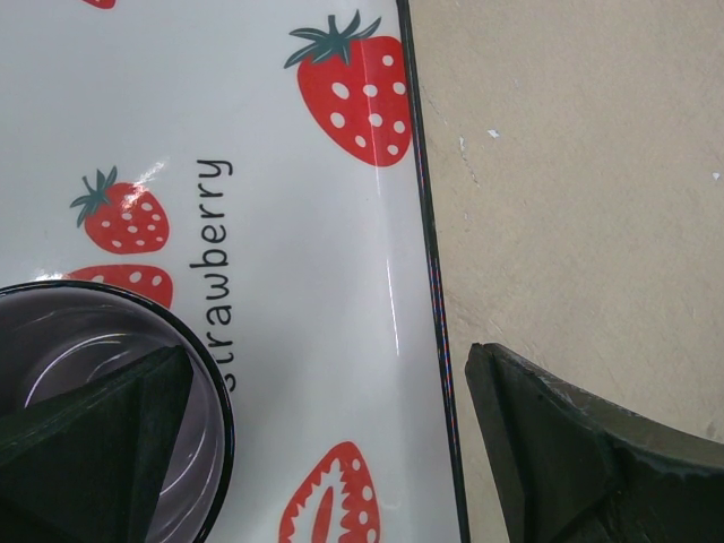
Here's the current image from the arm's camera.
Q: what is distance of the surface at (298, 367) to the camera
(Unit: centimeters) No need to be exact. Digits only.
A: 22
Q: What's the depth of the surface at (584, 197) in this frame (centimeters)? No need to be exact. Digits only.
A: 29
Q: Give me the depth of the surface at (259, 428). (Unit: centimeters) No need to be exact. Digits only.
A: 21
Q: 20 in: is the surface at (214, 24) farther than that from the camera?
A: Nope.
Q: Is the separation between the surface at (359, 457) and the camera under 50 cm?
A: Yep.
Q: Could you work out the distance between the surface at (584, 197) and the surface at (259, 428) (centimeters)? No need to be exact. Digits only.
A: 22
